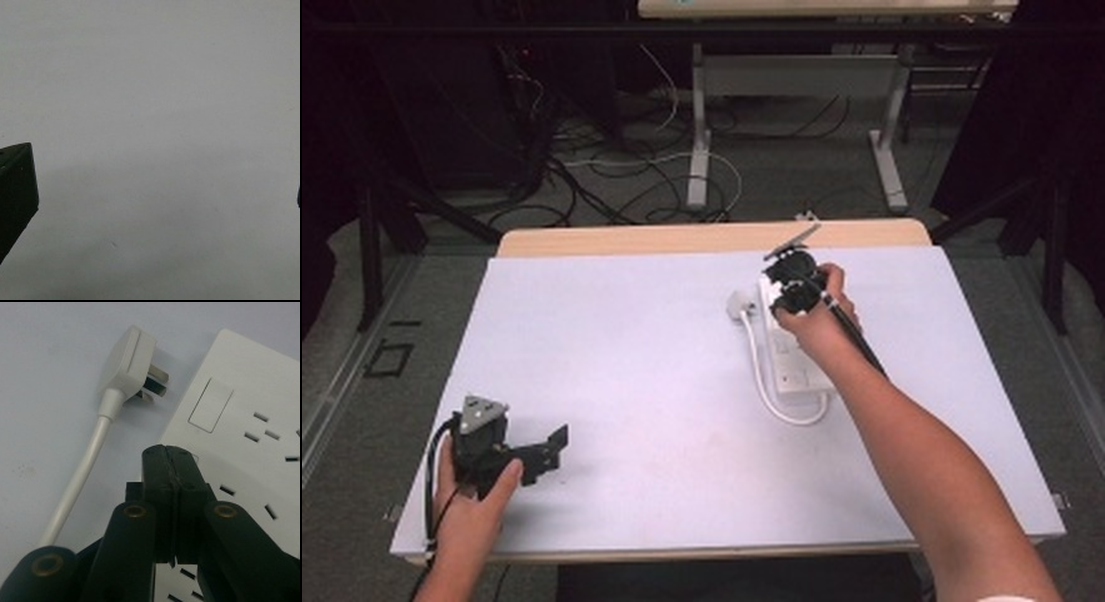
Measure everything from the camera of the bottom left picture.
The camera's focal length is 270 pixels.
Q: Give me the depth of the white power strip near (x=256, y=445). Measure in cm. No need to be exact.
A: Around 14 centimeters
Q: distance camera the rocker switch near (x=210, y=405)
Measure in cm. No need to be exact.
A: Around 15 centimeters
